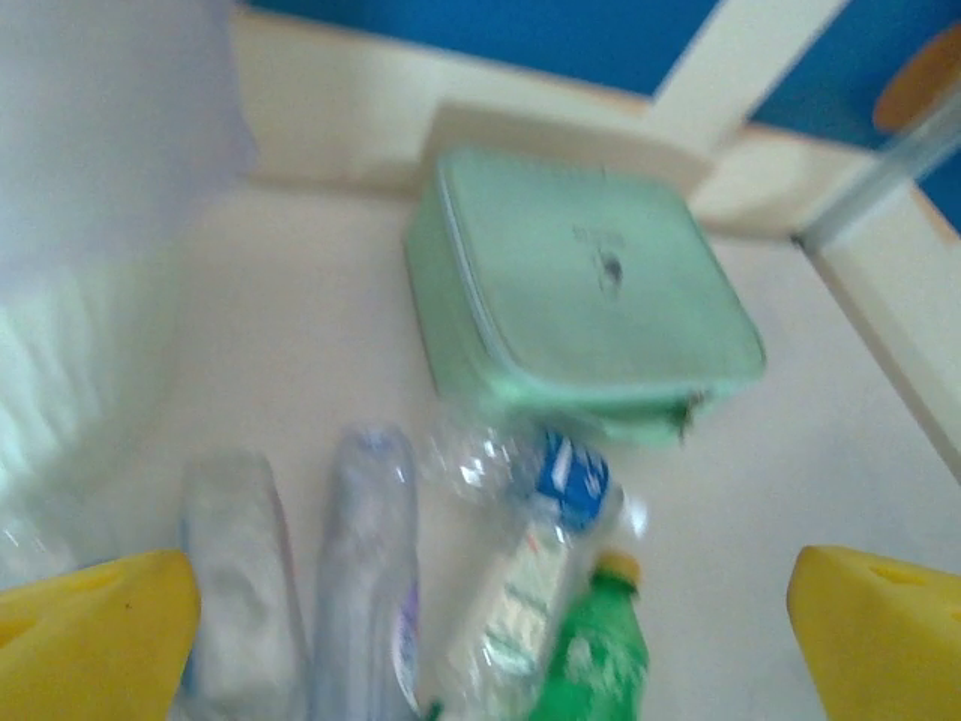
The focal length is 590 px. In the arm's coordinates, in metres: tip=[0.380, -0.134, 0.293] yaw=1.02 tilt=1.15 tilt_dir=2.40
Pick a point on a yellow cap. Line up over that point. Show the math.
Yellow cap: at (619, 564)
Going straight down, the gripper lands: below the image
Gap right in the image ≈ 0.185 m
Gap up in the image ≈ 0.098 m
Image right, in the arm's axes = (cos(yaw), sin(yaw)) = (cos(1.02), sin(1.02)) = (0.523, 0.852)
Image up, in the arm's axes = (-sin(yaw), cos(yaw)) = (-0.852, 0.523)
Move = gap right × image right + gap up × image up = 0.185 × (0.523, 0.852) + 0.098 × (-0.852, 0.523) = (0.013, 0.209) m
Target = tip + move = (0.380, -0.134) + (0.013, 0.209) = (0.393, 0.075) m
Length of the move = √(0.013² + 0.209²) = 0.209 m
Lined up before moving (within 0.02 m)? 0.209 ≥ 0.02, so no
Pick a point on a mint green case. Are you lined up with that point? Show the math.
Mint green case: at (578, 304)
Going straight down, the gripper lands: below the image
Gap right in the image ≈ 0.144 m
Gap up in the image ≈ 0.263 m
Image right, in the arm's axes = (cos(yaw), sin(yaw)) = (cos(1.02), sin(1.02)) = (0.523, 0.852)
Image up, in the arm's axes = (-sin(yaw), cos(yaw)) = (-0.852, 0.523)
Move = gap right × image right + gap up × image up = 0.144 × (0.523, 0.852) + 0.263 × (-0.852, 0.523) = (-0.149, 0.260) m
Target = tip + move = (0.380, -0.134) + (-0.149, 0.260) = (0.231, 0.126) m
Length of the move = √((-0.149)² + 0.260²) = 0.300 m
Lined up (within 0.02 m)? 0.300 ≥ 0.02, so no
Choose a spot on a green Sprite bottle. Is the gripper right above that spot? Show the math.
Green Sprite bottle: at (598, 667)
Going straight down, the gripper lands: below the image
Gap right in the image ≈ 0.155 m
Gap up in the image ≈ 0.035 m
Image right, in the arm's axes = (cos(yaw), sin(yaw)) = (cos(1.02), sin(1.02)) = (0.523, 0.852)
Image up, in the arm's axes = (-sin(yaw), cos(yaw)) = (-0.852, 0.523)
Move = gap right × image right + gap up × image up = 0.155 × (0.523, 0.852) + 0.035 × (-0.852, 0.523) = (0.051, 0.150) m
Target = tip + move = (0.380, -0.134) + (0.051, 0.150) = (0.431, 0.016) m
Length of the move = √(0.051² + 0.150²) = 0.158 m
Lined up (within 0.02 m)? 0.158 ≥ 0.02, so no
